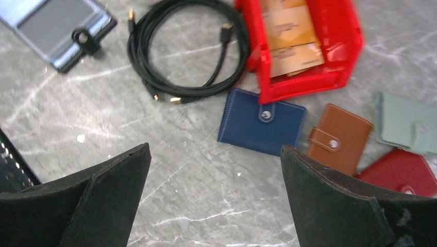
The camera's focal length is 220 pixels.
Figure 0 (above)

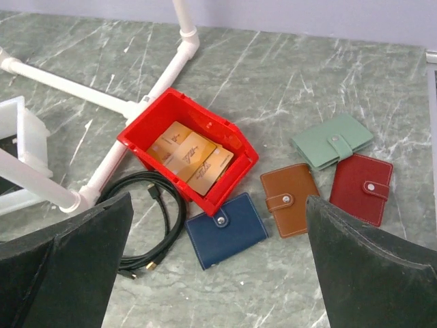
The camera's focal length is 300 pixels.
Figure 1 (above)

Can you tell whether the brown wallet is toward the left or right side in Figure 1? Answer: right
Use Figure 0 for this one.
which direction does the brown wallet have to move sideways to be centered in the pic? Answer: left
